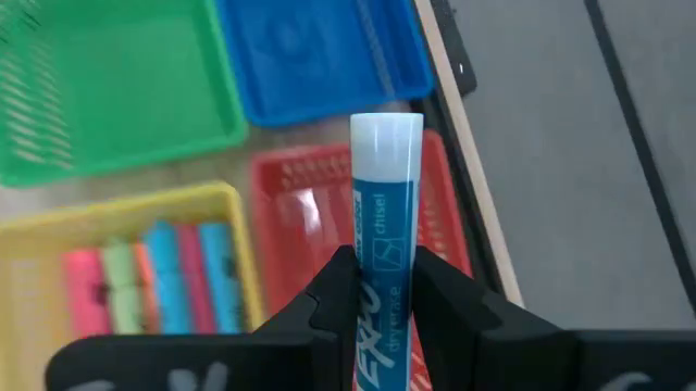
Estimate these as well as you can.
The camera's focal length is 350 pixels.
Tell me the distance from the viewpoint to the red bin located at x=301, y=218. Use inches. 9.3 in.
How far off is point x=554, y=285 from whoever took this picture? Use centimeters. 123.2 cm.
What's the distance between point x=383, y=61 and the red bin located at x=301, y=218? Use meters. 0.125 m.
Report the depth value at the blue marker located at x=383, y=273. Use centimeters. 8.9 cm.
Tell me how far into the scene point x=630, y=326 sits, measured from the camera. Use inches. 50.5 in.
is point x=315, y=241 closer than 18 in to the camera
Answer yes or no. Yes.
